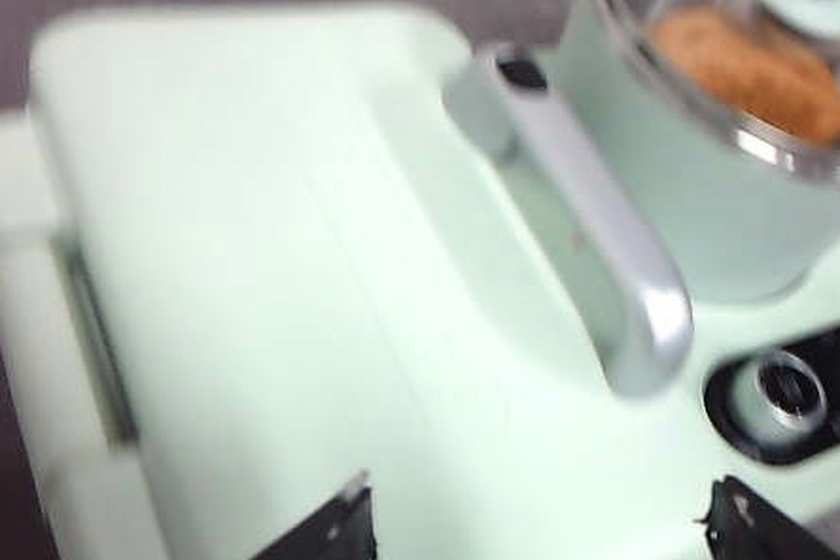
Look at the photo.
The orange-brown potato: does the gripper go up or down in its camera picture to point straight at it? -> up
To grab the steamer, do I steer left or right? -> right
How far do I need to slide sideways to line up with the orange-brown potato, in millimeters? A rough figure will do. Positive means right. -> 79
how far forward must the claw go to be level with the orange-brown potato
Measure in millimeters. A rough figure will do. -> 244
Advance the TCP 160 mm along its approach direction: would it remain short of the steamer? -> Yes
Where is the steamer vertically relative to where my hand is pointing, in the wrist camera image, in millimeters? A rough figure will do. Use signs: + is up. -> 3
